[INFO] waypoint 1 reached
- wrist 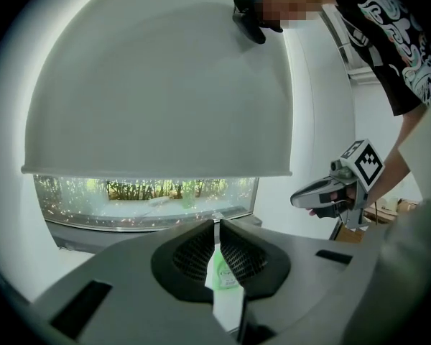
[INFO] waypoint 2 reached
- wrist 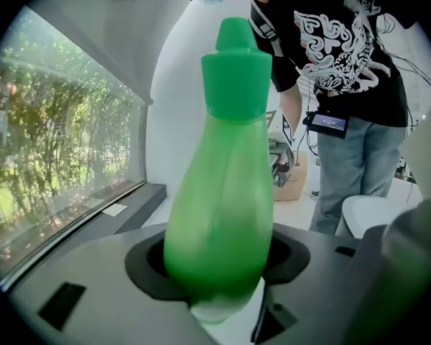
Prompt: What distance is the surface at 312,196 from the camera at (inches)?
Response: 60.7 inches

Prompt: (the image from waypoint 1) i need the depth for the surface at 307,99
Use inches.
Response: 10.7 inches

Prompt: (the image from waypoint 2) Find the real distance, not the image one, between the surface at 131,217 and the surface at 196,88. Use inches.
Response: 15.7 inches

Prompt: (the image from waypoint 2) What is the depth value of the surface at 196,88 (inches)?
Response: 11.8 inches

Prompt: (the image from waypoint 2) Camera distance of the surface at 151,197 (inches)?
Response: 10.5 inches

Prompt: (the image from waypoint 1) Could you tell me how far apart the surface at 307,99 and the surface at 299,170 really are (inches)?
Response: 10.7 inches

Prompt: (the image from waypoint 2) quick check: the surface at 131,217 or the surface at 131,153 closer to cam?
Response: the surface at 131,217

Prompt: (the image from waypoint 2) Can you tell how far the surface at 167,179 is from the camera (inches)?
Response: 13.9 inches

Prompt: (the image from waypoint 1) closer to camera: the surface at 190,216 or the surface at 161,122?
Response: the surface at 161,122

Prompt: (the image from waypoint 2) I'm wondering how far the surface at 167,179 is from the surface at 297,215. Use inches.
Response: 58.6 inches

